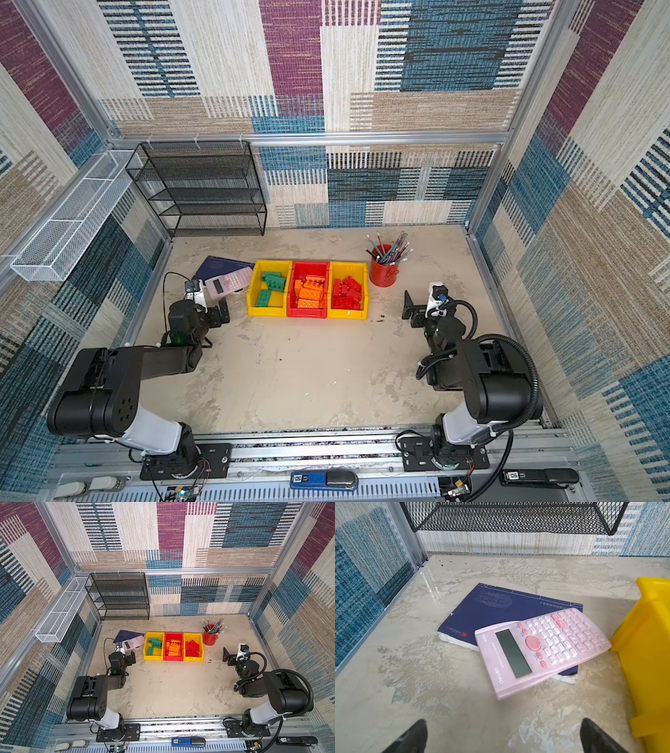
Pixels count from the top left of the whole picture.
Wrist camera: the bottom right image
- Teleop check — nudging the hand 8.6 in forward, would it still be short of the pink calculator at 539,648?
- no
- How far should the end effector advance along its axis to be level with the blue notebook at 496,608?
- 18.1 cm.
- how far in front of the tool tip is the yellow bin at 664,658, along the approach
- 4.1 cm more.
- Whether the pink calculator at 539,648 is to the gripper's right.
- yes
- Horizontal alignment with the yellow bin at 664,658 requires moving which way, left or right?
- I'd say right.
